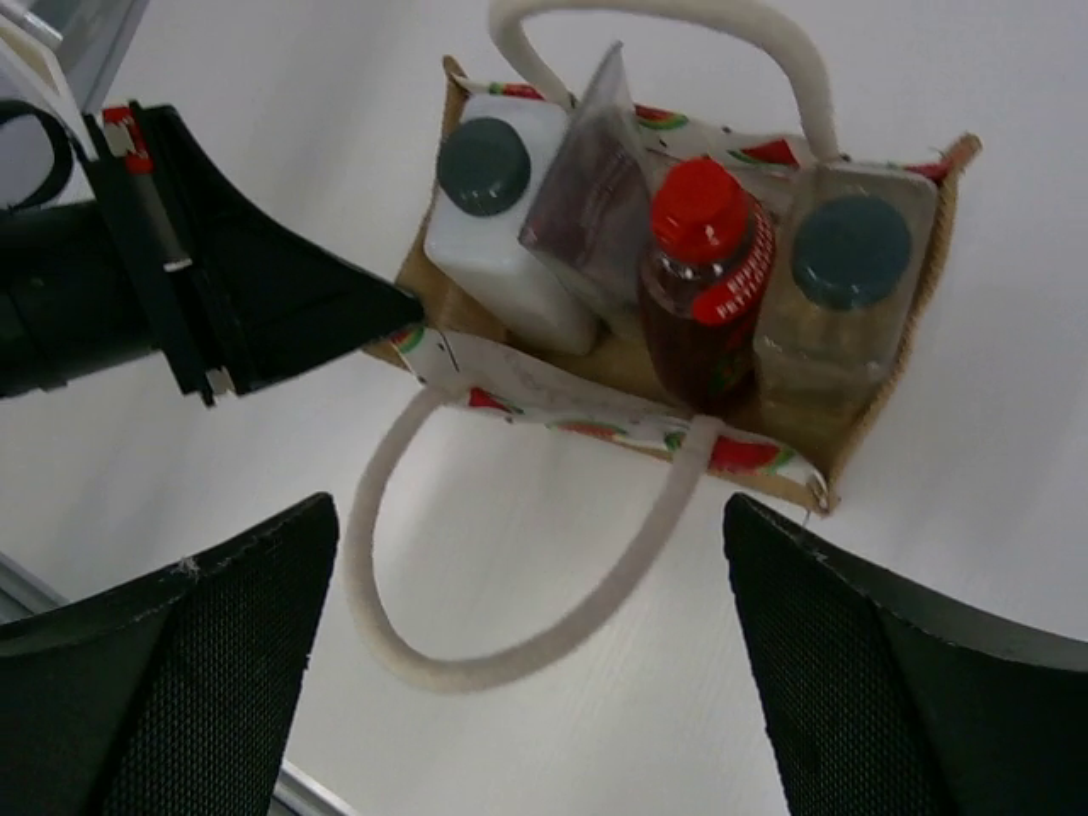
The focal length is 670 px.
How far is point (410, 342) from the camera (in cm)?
29.5
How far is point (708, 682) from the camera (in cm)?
36.4
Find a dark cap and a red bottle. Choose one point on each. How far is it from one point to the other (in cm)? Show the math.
Dark cap: pixel (485, 165), depth ≈ 24.7 cm
Red bottle: pixel (704, 272), depth ≈ 22.0 cm
Gap in the image plane ≈ 8.8 cm
Depth gap = 24.7 − 22.0 = 2.7 cm
Distance = √(gap in the image plane² + depth gap²) = √(8.8² + 2.7²) = 9.2 cm
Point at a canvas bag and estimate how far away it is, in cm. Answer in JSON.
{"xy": [463, 369], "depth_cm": 30.3}
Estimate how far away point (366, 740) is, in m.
0.418
